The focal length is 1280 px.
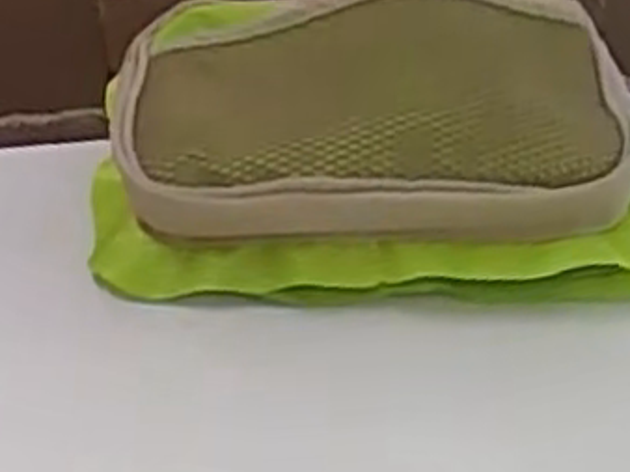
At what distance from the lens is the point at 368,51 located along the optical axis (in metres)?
0.53

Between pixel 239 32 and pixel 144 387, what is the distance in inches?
5.91

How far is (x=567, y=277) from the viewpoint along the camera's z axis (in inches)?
18.76

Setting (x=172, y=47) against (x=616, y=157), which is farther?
(x=172, y=47)

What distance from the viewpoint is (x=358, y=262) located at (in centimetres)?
46.4

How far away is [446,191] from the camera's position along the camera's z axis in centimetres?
45.9

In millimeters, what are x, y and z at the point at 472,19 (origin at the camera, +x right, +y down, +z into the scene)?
(65, -89, 521)

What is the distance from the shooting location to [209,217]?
18.25 inches

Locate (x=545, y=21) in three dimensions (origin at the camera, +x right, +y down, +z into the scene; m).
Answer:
(0.096, -0.090, 0.529)

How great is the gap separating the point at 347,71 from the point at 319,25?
0.02 meters

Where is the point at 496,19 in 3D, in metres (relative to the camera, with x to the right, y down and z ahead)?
(0.075, -0.090, 0.526)

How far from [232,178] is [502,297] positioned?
0.11 metres

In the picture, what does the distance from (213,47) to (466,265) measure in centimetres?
15.0

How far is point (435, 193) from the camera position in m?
0.46

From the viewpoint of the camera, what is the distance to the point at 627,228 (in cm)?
48.5

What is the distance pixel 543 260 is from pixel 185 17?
0.610 feet

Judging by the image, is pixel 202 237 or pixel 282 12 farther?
pixel 282 12

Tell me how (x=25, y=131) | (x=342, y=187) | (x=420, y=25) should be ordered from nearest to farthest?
(x=342, y=187)
(x=420, y=25)
(x=25, y=131)

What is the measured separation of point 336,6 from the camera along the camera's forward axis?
52.8 cm

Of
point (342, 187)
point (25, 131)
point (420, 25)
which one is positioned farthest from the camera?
point (25, 131)

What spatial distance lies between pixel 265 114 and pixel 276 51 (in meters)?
0.03

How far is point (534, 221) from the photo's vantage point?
0.47m

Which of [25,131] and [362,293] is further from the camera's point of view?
[25,131]
